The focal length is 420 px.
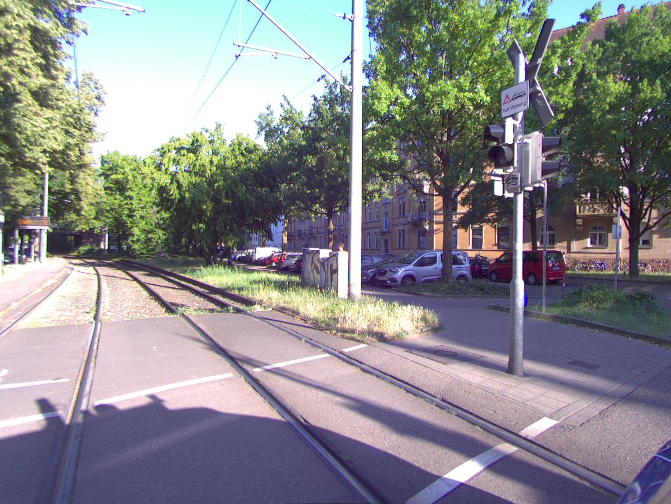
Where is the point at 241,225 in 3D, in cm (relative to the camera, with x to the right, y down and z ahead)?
(-618, -167, 2725)

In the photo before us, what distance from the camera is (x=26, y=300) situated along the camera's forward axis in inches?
466

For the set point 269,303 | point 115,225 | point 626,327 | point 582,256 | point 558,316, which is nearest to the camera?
point 626,327

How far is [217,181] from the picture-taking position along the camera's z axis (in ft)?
87.7

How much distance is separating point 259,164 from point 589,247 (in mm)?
28474

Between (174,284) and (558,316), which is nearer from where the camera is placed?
(558,316)

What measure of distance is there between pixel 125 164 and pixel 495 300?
1852 inches

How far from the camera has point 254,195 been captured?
27512 mm

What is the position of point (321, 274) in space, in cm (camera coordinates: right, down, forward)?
(-43, 64, 1230)

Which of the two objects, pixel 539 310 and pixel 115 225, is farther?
pixel 115 225

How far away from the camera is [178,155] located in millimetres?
26864

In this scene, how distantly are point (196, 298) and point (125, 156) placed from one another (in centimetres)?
4194

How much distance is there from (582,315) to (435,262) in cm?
874

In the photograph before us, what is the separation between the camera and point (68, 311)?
1109 cm

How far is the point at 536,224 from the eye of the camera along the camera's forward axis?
32.5 metres

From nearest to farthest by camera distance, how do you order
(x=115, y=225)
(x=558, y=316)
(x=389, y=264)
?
(x=558, y=316) → (x=389, y=264) → (x=115, y=225)

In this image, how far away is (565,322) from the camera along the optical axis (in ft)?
29.4

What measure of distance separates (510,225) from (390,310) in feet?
117

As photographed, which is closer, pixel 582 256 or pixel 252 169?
pixel 252 169

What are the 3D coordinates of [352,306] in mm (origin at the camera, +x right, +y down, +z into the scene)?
(343, 1070, 8580)

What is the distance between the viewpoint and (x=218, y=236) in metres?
30.4

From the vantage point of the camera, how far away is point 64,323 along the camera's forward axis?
324 inches

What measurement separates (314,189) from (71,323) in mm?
19638
